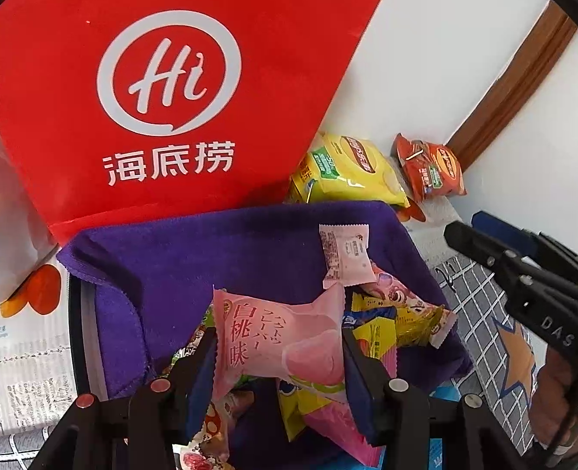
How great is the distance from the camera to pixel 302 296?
235 millimetres

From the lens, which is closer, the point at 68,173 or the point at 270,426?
the point at 68,173

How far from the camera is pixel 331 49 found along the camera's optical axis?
0.138 meters

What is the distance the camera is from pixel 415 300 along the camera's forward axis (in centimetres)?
23.3

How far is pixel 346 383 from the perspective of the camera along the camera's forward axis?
0.286 feet

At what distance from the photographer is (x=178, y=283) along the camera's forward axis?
0.205m

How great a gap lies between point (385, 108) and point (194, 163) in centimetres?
31.6

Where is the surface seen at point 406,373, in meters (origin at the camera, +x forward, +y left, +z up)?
(0.214, -0.117, -0.130)

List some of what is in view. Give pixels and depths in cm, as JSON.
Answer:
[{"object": "purple-lined box", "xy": [178, 260], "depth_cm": 21.5}]

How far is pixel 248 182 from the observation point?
218 mm

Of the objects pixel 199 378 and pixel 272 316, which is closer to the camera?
pixel 199 378

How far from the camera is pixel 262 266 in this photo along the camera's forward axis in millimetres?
240

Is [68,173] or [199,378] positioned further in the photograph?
[68,173]

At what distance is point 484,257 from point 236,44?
0.182m

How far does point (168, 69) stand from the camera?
116 mm

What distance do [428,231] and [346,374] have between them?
13.69 inches

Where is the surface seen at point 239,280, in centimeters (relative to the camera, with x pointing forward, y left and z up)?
(22.5, 4.3, -3.9)
